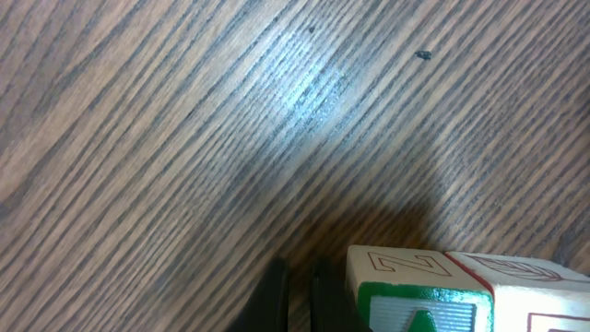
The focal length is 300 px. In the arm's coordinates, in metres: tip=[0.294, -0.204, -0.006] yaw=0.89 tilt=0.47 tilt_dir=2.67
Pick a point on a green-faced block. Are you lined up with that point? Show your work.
Green-faced block: at (419, 309)
Where the gripper would land: (294, 269)
Offset right in the picture ≈ 0.032 m
Offset up in the picture ≈ 0.000 m
Picture right, in the arm's axes = (cos(yaw), sin(yaw)) = (cos(0.89), sin(0.89)) = (0.629, 0.777)
Picture up, in the arm's axes = (-sin(yaw), cos(yaw)) = (-0.777, 0.629)
Move = offset right × picture right + offset up × picture up = 0.032 × (0.629, 0.777) + 0.000 × (-0.777, 0.629) = (0.020, 0.025) m
Target = tip + move = (0.294, -0.204) + (0.020, 0.025) = (0.314, -0.179) m
Length of the move = √(0.020² + 0.025²) = 0.032 m
Lined up (within 0.02 m)? 0.032 ≥ 0.02, so no
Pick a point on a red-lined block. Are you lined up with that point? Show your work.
Red-lined block: at (535, 287)
Where the gripper would land: (294, 269)
Offset right in the picture ≈ 0.058 m
Offset up in the picture ≈ 0.006 m (measured parallel to the ground, though from here the point appears below the landing spot)
Picture right, in the arm's axes = (cos(yaw), sin(yaw)) = (cos(0.89), sin(0.89)) = (0.629, 0.777)
Picture up, in the arm's axes = (-sin(yaw), cos(yaw)) = (-0.777, 0.629)
Move = offset right × picture right + offset up × picture up = 0.058 × (0.629, 0.777) + 0.006 × (-0.777, 0.629) = (0.032, 0.049) m
Target = tip + move = (0.294, -0.204) + (0.032, 0.049) = (0.326, -0.155) m
Length of the move = √(0.032² + 0.049²) = 0.059 m
Lined up (within 0.02 m)? 0.059 ≥ 0.02, so no
